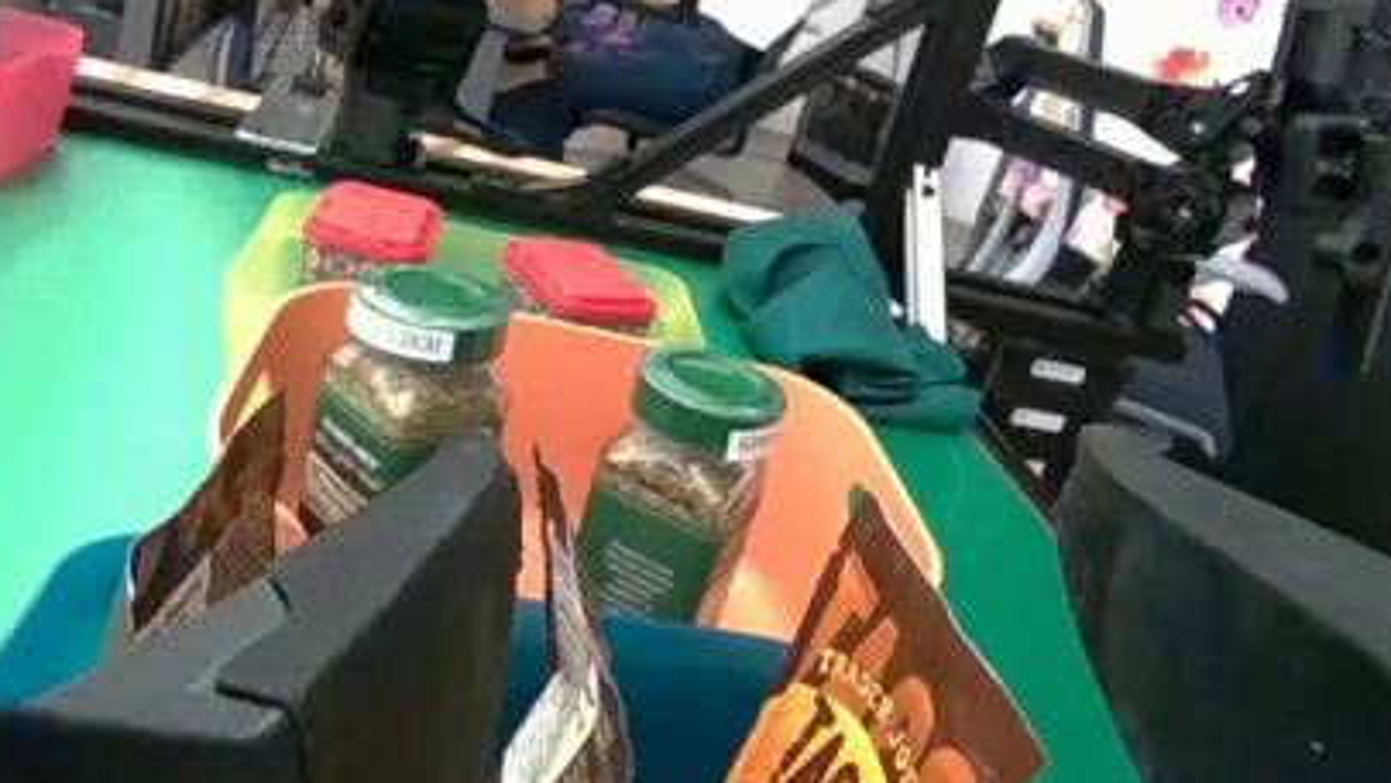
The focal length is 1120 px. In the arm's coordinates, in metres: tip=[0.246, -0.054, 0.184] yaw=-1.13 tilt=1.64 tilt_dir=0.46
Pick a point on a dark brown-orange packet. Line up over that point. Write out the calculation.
Dark brown-orange packet: pixel (891, 760)
Spot straight below the gripper: below the image
Error right in the image ≈ 0.053 m
Error up in the image ≈ 0.075 m
Image right, in the arm's axes = (cos(yaw), sin(yaw)) = (cos(-1.13), sin(-1.13)) = (0.427, -0.904)
Image up, in the arm's axes = (-sin(yaw), cos(yaw)) = (0.904, 0.427)
Move = error right × image right + error up × image up = 0.053 × (0.427, -0.904) + 0.075 × (0.904, 0.427) = (0.090, -0.016) m
Target = tip + move = (0.246, -0.054) + (0.090, -0.016) = (0.336, -0.070) m
Length of the move = √(0.090² + (-0.016)²) = 0.091 m
Lined up before moving (within 0.02 m)? 0.091 ≥ 0.02, so no
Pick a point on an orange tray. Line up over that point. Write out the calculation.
Orange tray: pixel (571, 365)
Spot straight below the gripper: below the image
Error right in the image ≈ -0.026 m
Error up in the image ≈ 0.300 m
Image right, in the arm's axes = (cos(yaw), sin(yaw)) = (cos(-1.13), sin(-1.13)) = (0.427, -0.904)
Image up, in the arm's axes = (-sin(yaw), cos(yaw)) = (0.904, 0.427)
Move = error right × image right + error up × image up = -0.026 × (0.427, -0.904) + 0.300 × (0.904, 0.427) = (0.260, 0.152) m
Target = tip + move = (0.246, -0.054) + (0.260, 0.152) = (0.506, 0.098) m
Length of the move = √(0.260² + 0.152²) = 0.301 m
Lined up before moving (within 0.02 m)? 0.301 ≥ 0.02, so no
